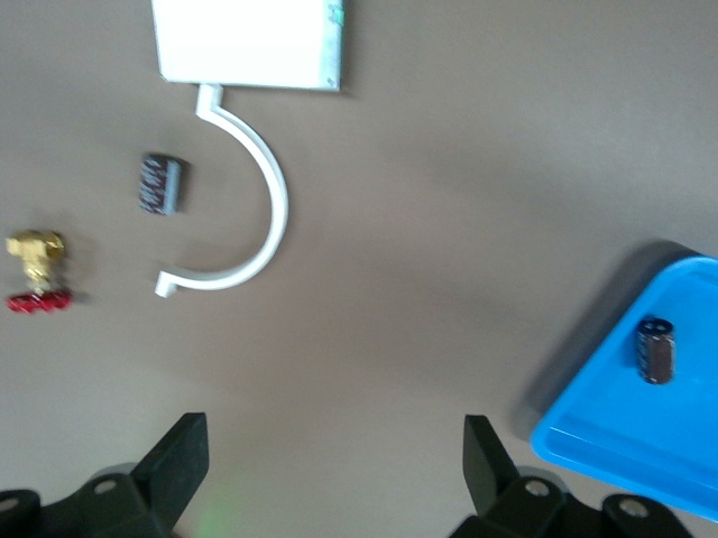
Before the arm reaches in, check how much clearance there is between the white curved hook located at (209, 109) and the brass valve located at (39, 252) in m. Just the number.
0.098
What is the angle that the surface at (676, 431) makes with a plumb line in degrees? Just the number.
89
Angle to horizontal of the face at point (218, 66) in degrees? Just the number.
1
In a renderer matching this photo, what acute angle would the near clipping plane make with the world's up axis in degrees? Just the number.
66
